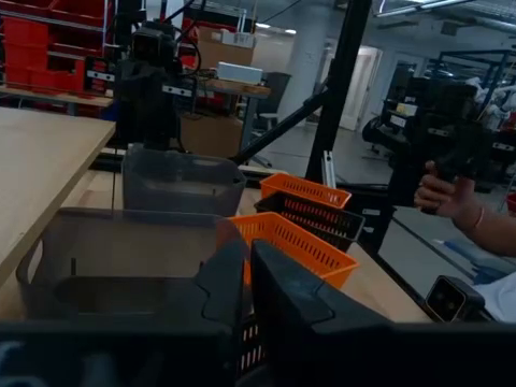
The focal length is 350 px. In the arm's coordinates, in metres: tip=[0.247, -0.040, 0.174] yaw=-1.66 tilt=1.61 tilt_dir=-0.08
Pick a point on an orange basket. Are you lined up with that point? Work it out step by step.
Orange basket: at (264, 226)
Spot straight below the gripper: below the picture
Gap right in the picture ≈ 0.082 m
Gap up in the picture ≈ 0.386 m
Picture right, in the arm's axes = (cos(yaw), sin(yaw)) = (cos(-1.66), sin(-1.66)) = (-0.089, -0.996)
Picture up, in the arm's axes = (-sin(yaw), cos(yaw)) = (0.996, -0.089)
Move = gap right * picture right + gap up * picture up = 0.082 * (-0.089, -0.996) + 0.386 * (0.996, -0.089) = (0.377, -0.116) m
New position = tip + move = (0.247, -0.040) + (0.377, -0.116) = (0.624, -0.156) m
Distance to move = sqrt(0.377^2 + (-0.116)^2) = 0.394 m
Lined up (within 0.02 m)? 0.394 >= 0.02, so no
